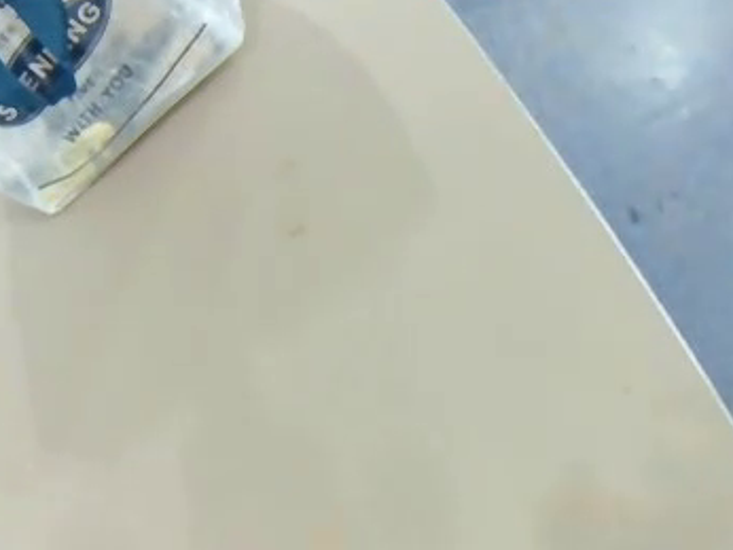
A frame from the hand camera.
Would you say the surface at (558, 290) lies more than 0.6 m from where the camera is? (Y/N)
N.
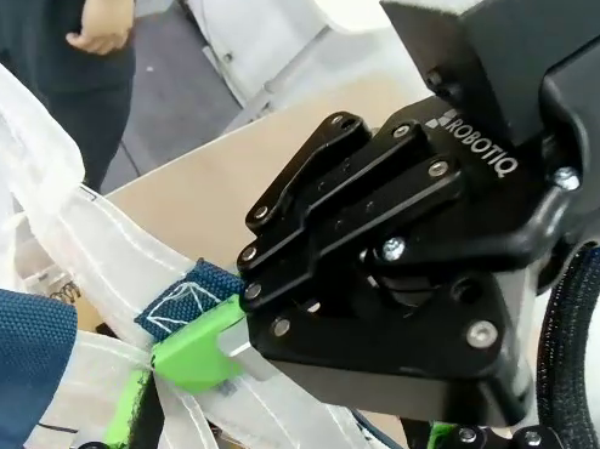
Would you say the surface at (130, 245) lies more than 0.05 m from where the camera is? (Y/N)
Y.
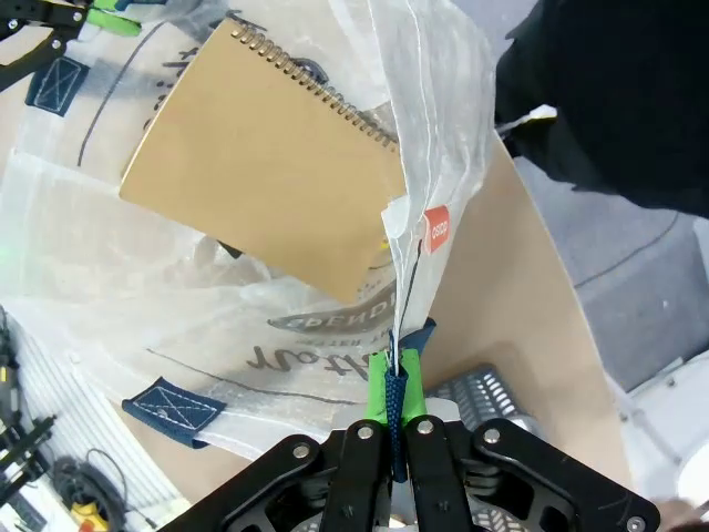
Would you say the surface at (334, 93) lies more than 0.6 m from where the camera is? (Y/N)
N.
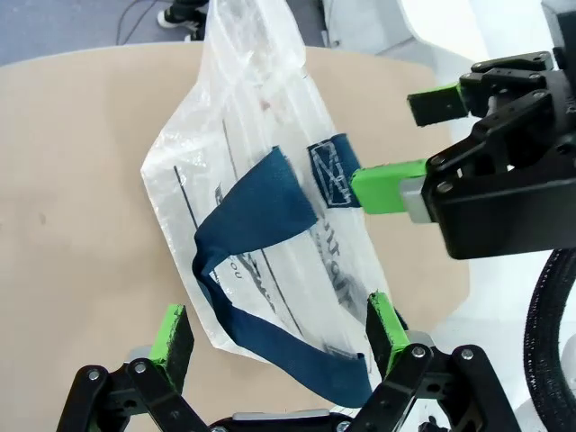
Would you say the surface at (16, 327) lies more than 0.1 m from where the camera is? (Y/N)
Y.
